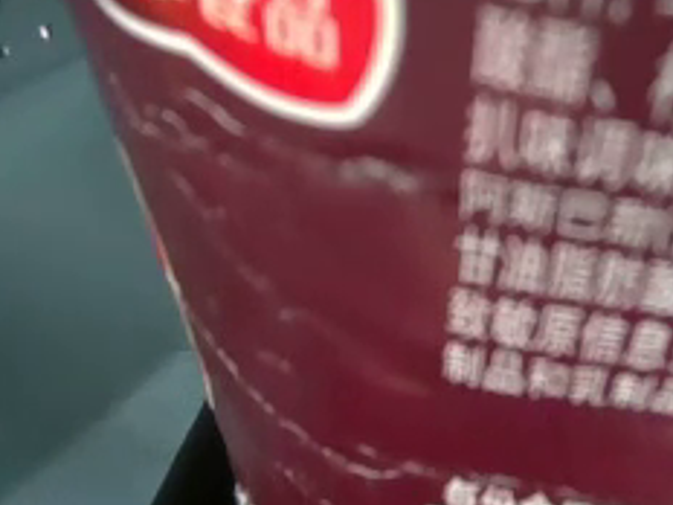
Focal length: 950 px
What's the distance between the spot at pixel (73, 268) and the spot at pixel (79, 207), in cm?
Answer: approximately 3.3 centimetres
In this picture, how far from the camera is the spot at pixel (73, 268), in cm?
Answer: approximately 34.3 centimetres
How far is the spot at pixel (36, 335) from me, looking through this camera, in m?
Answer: approximately 0.319 metres
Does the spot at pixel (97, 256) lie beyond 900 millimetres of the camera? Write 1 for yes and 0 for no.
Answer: 0
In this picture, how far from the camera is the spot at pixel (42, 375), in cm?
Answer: approximately 30.7 centimetres
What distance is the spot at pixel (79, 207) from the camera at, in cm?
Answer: approximately 36.7 centimetres
